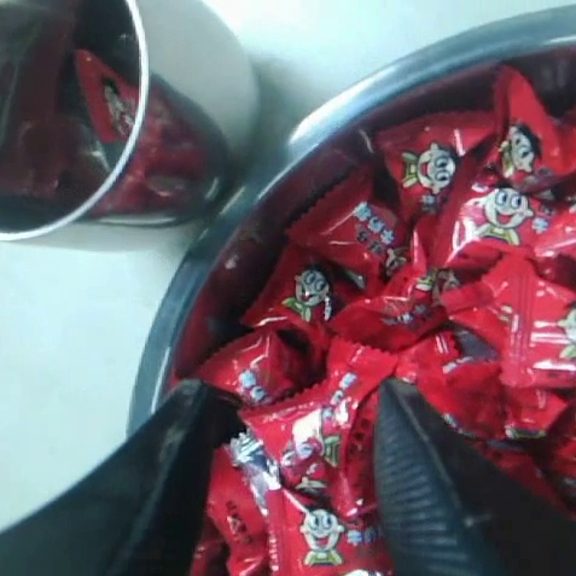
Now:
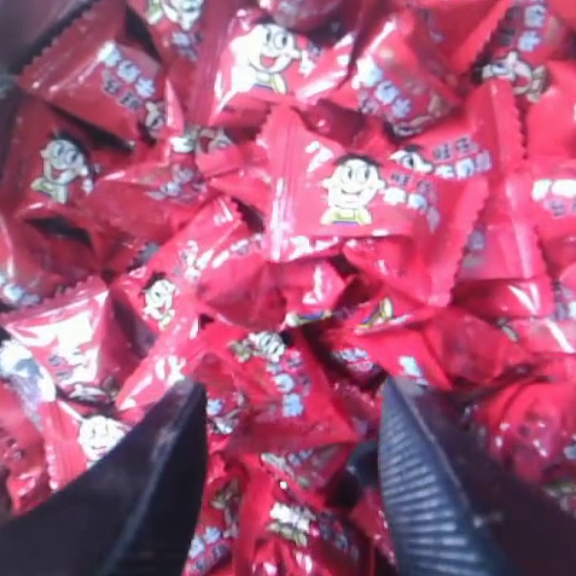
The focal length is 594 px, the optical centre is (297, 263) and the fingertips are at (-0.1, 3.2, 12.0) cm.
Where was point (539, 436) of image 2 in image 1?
out of view
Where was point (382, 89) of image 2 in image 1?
out of view
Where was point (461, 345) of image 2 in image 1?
out of view
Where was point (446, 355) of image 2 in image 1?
out of view
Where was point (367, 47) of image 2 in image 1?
out of view
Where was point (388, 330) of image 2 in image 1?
out of view
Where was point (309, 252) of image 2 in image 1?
[544, 382]
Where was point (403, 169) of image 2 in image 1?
out of view
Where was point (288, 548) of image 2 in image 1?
out of view
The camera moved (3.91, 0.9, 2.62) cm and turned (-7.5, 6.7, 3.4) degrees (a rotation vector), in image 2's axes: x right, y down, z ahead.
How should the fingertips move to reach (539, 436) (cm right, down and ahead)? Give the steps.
Match in image 1: out of view, so can't triangulate
Estimated depth ≈ 11.8 cm
Right of the camera = (x − centre x) × depth ÷ focal length = (539 − 297) × 11.8 ÷ 594 = 4.8 cm
Down from the camera = (y − centre y) × depth ÷ focal length = (436 − 263) × 11.8 ÷ 594 = 3.4 cm
Offset = (right, down, depth) − fingertips = (4.8, 3.4, 11.8) − (-0.1, 3.2, 12.0) = (4.9, 0.2, -0.2) cm
Between the fingers? maybe
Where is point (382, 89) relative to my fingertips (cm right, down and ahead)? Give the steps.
Match in image 1: out of view, so can't triangulate
Estimated depth ≈ 11.5 cm
Right of the camera = (x − centre x) × depth ÷ focal length = (382 − 297) × 11.5 ÷ 594 = 1.6 cm
Down from the camera = (y − centre y) × depth ÷ focal length = (89 − 263) × 11.5 ÷ 594 = -3.4 cm
Offset = (right, down, depth) − fingertips = (1.6, -3.4, 11.5) − (-0.1, 3.2, 12.0) = (1.7, -6.6, -0.5) cm
Between the fingers? no
